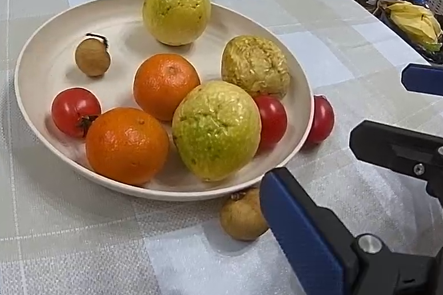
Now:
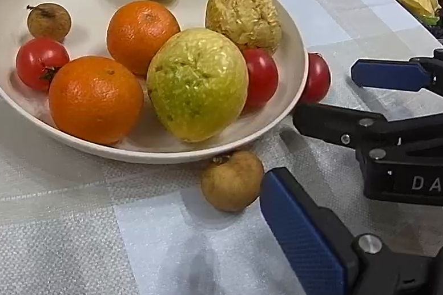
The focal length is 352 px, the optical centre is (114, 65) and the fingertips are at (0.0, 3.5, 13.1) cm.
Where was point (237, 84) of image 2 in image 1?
[252, 131]
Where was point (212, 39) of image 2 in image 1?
[230, 92]
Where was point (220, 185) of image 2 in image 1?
[237, 218]
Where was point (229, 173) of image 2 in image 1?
[245, 207]
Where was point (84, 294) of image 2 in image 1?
out of view
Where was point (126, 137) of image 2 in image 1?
[154, 178]
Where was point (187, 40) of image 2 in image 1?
[208, 93]
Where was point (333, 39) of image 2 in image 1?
[337, 79]
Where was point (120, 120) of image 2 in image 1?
[151, 164]
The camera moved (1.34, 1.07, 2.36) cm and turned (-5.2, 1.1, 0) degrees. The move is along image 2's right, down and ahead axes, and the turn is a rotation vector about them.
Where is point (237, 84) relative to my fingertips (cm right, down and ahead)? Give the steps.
Match in image 1: (252, 131)
Lens distortion: too large to triangulate
Depth by eye ≈ 18.2 cm
Right of the camera ≈ 6.7 cm
Down from the camera ≈ 1.0 cm
Offset = (right, down, depth) - fingertips = (6.7, 1.0, 18.2) - (0.0, 3.5, 13.1) = (6.7, -2.5, 5.1) cm
Between the fingers? no
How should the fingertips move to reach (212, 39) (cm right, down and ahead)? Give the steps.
Match in image 1: (230, 92)
Lens distortion: too large to triangulate
Depth by eye ≈ 19.1 cm
Right of the camera ≈ 5.5 cm
Down from the camera ≈ -1.5 cm
Offset = (right, down, depth) - fingertips = (5.5, -1.5, 19.1) - (0.0, 3.5, 13.1) = (5.5, -5.0, 6.0) cm
Between the fingers? no
